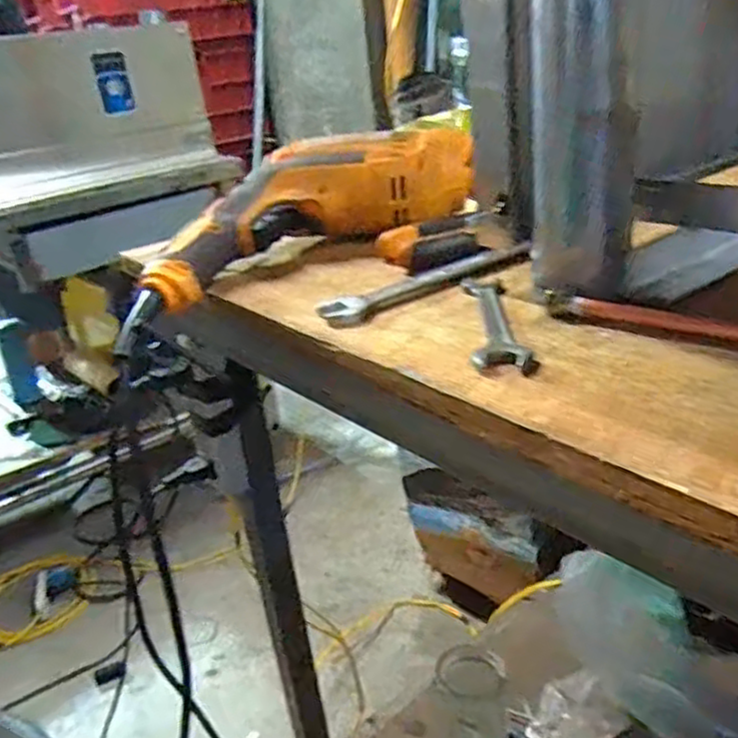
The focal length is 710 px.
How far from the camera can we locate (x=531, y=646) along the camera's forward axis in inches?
35.84

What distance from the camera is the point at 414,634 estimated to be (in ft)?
4.155

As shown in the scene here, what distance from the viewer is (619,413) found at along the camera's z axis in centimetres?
27.4

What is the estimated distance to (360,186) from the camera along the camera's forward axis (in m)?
0.510

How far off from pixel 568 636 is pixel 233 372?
0.450m

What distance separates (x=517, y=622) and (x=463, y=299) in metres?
0.673

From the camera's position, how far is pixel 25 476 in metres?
1.435

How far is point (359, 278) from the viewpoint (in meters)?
0.469

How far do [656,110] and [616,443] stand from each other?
405mm

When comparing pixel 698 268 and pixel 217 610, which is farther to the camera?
pixel 217 610

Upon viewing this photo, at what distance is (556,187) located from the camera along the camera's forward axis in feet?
1.173

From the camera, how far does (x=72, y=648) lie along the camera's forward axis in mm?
1302

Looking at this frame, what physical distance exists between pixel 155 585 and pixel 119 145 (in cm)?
92.7

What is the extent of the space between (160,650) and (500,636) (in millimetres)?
677

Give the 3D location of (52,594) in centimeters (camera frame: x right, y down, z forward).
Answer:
(-62.0, 44.2, 141.4)

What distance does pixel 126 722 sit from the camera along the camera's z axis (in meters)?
1.129

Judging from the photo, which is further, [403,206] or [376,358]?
[403,206]

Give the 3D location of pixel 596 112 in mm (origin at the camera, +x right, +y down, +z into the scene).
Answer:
(109, -123, 340)

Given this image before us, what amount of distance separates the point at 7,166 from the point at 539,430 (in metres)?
1.534

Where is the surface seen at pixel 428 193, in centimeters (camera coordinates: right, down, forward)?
(4.3, -12.6, 51.3)

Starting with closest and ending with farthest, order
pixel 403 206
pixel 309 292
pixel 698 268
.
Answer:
pixel 698 268
pixel 309 292
pixel 403 206

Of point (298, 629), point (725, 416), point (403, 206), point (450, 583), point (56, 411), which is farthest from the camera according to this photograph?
point (56, 411)
